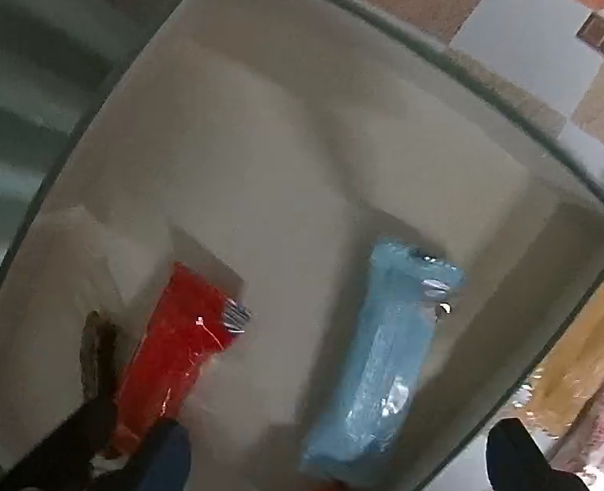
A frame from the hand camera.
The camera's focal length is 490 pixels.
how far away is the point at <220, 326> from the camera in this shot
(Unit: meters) Somewhere near 0.20 m.
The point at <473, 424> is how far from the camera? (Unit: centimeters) Its depth is about 16 cm.
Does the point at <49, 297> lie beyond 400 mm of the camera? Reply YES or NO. NO
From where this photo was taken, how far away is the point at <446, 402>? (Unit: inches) Estimated at 7 in.
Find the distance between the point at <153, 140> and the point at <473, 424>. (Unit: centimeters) It's about 19 cm.
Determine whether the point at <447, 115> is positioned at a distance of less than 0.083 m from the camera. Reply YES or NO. NO
